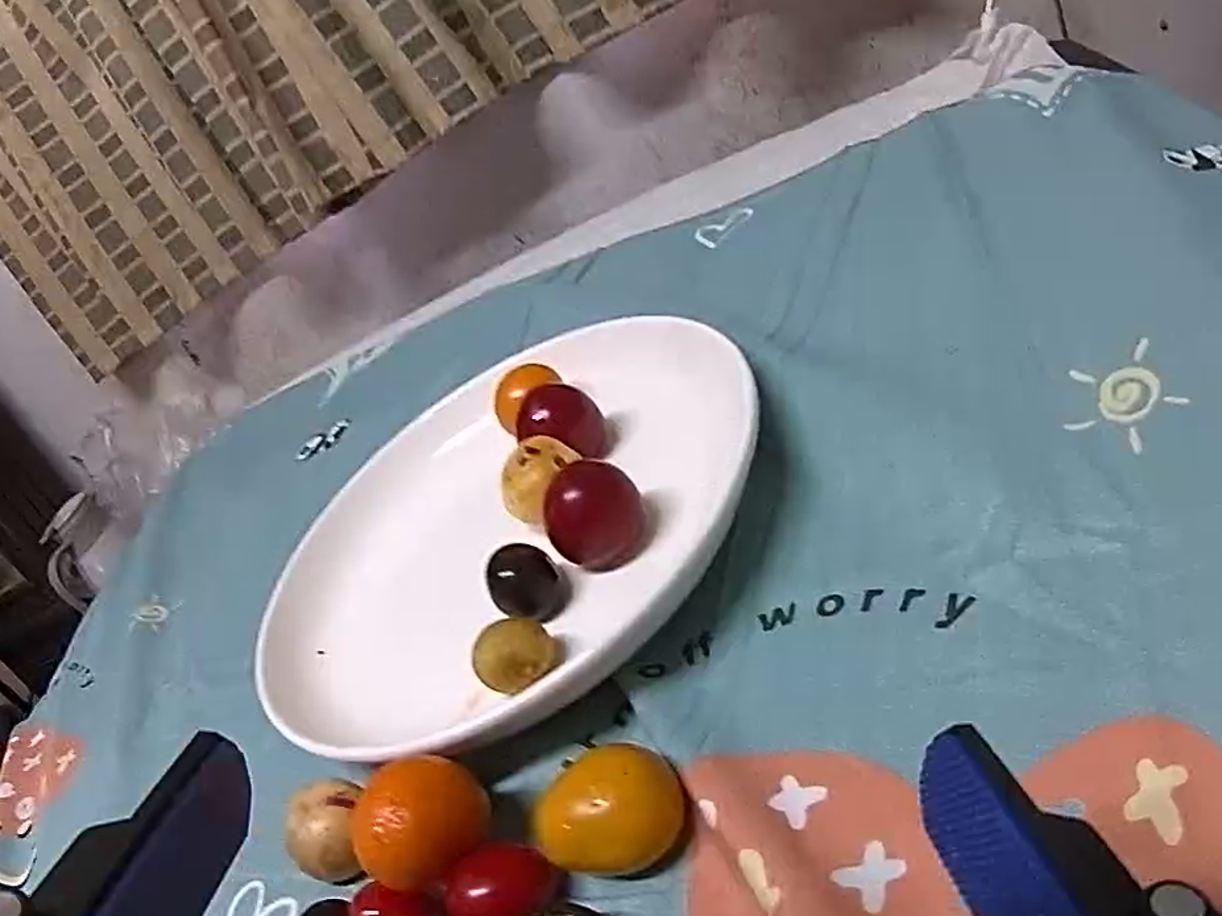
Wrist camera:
Based on this photo, what's the distance between the yellow fruit at (612, 813) and the dark cherry-like fruit at (589, 505)?
The distance is about 12.5 centimetres.
Grasp planning: width of the dark cherry-like fruit at (589, 505)?
My estimate is 3.8 centimetres.
